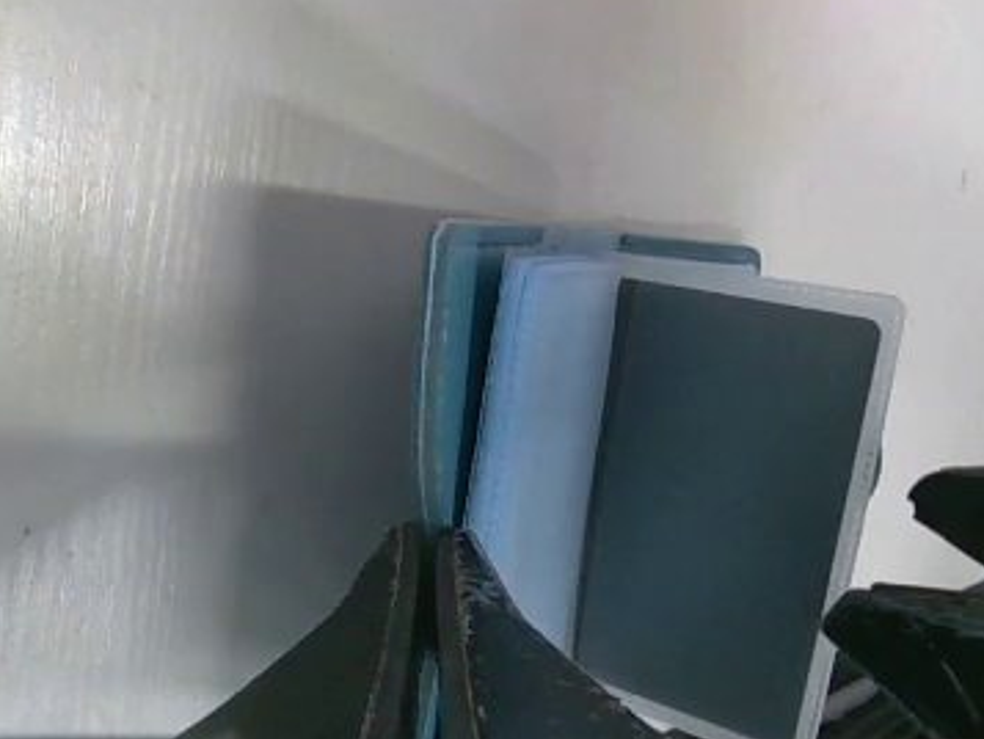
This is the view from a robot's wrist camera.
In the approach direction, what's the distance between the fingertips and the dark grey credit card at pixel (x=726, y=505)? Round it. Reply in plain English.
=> Projected onto the approach axis, the distance from the fingertips to the dark grey credit card at pixel (x=726, y=505) comes to 0.03 metres.
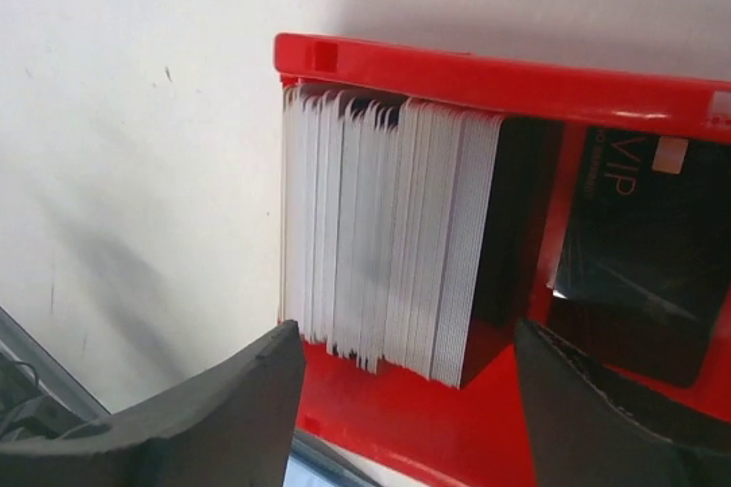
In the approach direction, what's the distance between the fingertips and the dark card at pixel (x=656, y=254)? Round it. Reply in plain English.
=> Projected onto the approach axis, the distance from the fingertips to the dark card at pixel (x=656, y=254) comes to 0.03 metres.
